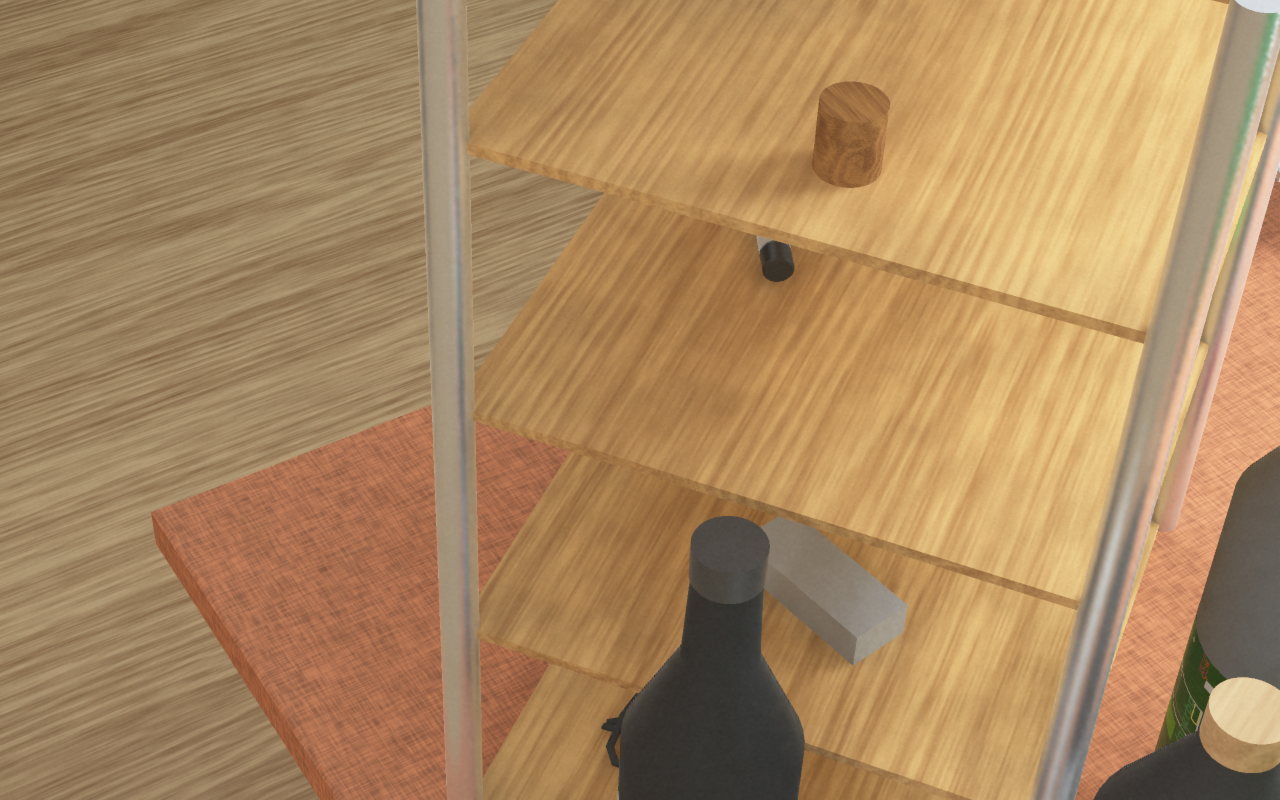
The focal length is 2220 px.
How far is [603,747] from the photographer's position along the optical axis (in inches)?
44.86

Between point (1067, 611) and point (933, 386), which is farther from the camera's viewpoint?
point (1067, 611)

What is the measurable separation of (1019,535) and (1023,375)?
96mm

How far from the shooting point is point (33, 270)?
243.3cm

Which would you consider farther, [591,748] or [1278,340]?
[1278,340]

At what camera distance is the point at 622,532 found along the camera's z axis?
1.06m

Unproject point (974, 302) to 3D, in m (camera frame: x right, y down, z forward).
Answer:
(0.148, -0.043, 0.985)

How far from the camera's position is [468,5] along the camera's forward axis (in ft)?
9.36

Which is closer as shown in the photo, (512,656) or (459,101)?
(459,101)

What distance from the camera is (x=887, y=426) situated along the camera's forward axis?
92.3 cm

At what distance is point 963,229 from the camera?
2.628ft

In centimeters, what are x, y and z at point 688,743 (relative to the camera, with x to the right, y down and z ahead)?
(1.9, 13.6, 88.1)

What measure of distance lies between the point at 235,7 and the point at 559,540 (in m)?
1.92

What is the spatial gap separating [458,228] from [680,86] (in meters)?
0.10

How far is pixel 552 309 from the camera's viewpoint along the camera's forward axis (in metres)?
0.97

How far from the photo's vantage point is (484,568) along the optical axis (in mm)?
1235
